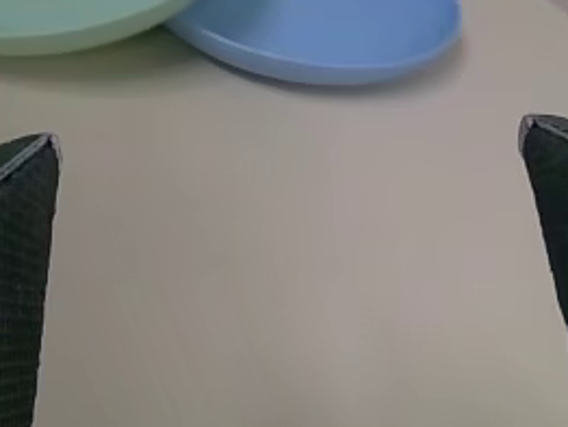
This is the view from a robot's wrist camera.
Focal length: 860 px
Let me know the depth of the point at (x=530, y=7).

22 inches.

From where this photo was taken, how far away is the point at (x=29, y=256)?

3 inches.

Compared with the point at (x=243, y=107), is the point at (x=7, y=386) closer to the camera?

Yes.

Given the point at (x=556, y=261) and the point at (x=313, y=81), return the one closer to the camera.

The point at (x=556, y=261).

